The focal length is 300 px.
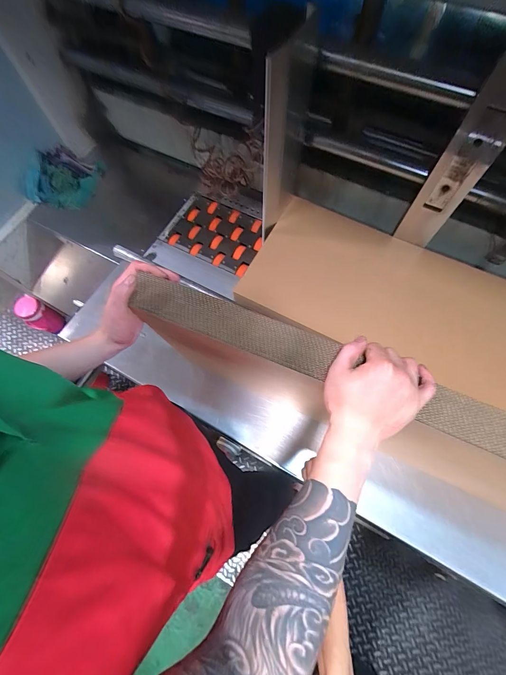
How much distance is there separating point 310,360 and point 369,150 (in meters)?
0.731

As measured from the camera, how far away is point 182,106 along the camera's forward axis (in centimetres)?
100.7

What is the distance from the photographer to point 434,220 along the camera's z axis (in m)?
0.847

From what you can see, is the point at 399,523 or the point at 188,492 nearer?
the point at 188,492

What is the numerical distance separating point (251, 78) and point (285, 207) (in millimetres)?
350

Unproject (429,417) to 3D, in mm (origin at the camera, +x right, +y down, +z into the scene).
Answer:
(214, 96, 365)

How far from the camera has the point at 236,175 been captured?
959 mm

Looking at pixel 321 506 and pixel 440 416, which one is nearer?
pixel 321 506

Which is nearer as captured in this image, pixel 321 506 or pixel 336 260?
pixel 321 506

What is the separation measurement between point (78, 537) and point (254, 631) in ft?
0.566

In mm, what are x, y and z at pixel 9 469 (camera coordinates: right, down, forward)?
(-158, 86, 196)

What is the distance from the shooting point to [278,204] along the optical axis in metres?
0.955

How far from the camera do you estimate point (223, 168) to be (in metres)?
1.050

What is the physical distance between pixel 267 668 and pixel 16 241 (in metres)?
1.514

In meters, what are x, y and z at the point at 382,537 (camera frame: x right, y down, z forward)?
(0.550, 0.848, 1.282)

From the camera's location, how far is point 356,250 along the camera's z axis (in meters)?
0.999

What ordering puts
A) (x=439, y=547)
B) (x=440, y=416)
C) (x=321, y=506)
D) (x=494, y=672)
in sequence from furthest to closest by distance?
(x=494, y=672)
(x=439, y=547)
(x=440, y=416)
(x=321, y=506)

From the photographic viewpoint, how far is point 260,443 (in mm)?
745

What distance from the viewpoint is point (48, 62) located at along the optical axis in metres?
1.073

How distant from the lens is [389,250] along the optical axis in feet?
3.194

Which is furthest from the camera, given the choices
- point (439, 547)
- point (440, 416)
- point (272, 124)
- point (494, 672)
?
point (494, 672)

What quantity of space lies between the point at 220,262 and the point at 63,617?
3.417 ft

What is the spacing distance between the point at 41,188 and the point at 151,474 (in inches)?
53.35
